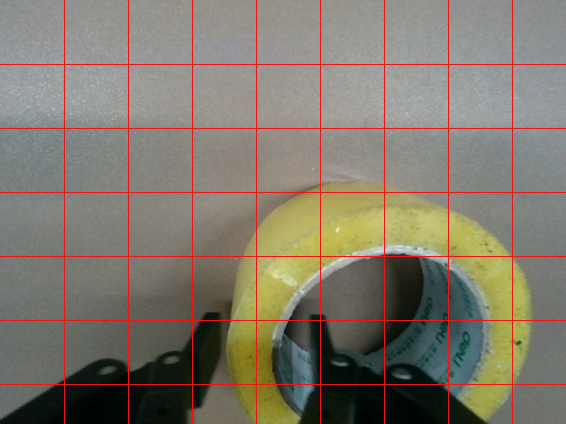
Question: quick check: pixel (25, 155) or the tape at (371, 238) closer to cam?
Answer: tape at (371, 238)

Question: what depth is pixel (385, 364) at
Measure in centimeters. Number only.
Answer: 16.1

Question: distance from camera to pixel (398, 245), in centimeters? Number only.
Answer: 10.6

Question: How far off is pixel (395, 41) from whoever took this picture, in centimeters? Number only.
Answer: 13.7

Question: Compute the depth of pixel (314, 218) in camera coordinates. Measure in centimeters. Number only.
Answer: 11.0

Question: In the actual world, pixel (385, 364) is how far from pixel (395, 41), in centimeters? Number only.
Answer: 14.3

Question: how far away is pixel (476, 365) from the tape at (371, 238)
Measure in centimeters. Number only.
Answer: 6.9

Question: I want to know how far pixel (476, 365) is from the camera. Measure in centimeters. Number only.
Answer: 12.5

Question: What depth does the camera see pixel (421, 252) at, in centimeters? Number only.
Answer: 10.8

